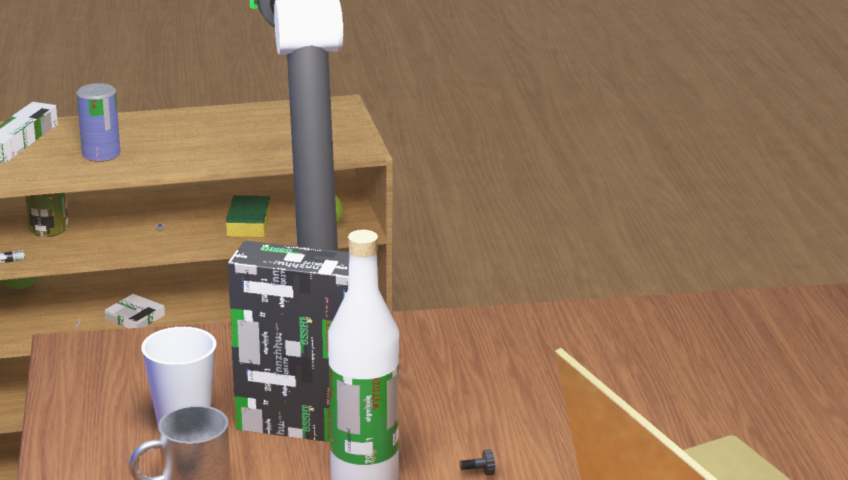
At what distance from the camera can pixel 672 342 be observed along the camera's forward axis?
7.246 ft

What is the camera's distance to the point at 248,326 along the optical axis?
1948 millimetres

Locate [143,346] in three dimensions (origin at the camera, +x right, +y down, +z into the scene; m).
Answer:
(-0.321, 0.122, 1.966)

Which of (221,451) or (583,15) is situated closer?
(221,451)

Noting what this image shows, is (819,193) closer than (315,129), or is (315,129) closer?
(315,129)

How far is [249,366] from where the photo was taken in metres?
1.972

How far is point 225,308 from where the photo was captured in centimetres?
312.6

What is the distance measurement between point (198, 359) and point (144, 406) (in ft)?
0.517

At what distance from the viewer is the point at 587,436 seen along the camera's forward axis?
1.832m

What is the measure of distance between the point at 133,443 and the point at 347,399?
0.296m

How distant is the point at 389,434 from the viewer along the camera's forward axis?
1.881 metres

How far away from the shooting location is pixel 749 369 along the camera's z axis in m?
2.151

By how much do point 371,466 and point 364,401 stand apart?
0.085 m

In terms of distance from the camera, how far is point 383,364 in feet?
6.018

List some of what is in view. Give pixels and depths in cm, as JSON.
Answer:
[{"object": "bottle", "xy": [363, 374], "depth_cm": 183.2}, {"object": "box", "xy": [284, 336], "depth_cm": 194.3}]

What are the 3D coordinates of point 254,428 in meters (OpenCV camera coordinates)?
(-0.198, 0.220, 2.009)

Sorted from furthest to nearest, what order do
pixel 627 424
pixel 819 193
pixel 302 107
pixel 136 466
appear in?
1. pixel 819 193
2. pixel 302 107
3. pixel 136 466
4. pixel 627 424

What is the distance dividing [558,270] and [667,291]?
0.278m
